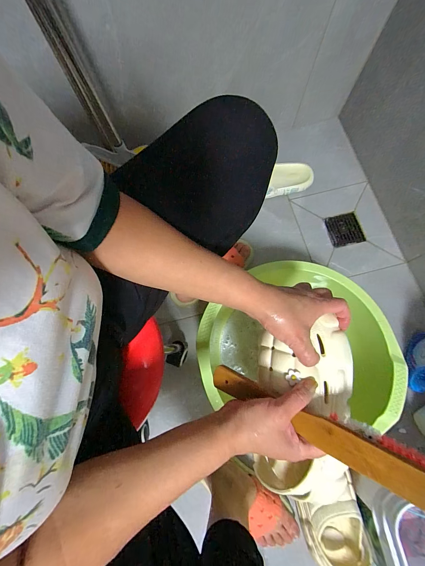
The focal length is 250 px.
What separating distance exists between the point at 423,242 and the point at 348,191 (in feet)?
0.815

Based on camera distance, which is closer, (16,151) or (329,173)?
(16,151)

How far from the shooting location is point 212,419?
0.298 m

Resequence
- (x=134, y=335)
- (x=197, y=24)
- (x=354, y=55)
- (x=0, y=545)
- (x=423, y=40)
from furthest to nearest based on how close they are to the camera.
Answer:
(x=354, y=55)
(x=423, y=40)
(x=197, y=24)
(x=134, y=335)
(x=0, y=545)

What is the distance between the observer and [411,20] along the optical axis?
0.614m

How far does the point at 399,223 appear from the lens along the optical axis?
71.6 centimetres

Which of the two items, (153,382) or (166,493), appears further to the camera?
(153,382)

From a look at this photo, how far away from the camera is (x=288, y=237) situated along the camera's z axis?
739mm

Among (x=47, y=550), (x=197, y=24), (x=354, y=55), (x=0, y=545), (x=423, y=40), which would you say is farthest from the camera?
(x=354, y=55)

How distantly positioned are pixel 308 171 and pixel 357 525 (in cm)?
84.3

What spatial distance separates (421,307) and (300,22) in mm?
756

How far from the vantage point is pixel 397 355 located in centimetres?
48.5

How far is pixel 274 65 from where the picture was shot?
679 mm

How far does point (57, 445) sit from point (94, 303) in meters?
0.109

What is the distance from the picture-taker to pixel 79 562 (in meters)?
0.214

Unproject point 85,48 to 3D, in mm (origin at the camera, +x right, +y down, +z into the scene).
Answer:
(-252, -467, 507)

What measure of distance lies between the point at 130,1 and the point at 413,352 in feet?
3.004

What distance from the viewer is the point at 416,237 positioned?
0.680 metres

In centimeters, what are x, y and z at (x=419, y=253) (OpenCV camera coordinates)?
(55.2, -7.9, 68.0)

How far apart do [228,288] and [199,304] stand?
398 mm

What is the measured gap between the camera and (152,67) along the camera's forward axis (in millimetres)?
561

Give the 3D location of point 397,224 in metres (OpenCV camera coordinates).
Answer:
(0.524, -0.166, 0.720)

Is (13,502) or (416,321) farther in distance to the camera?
(416,321)
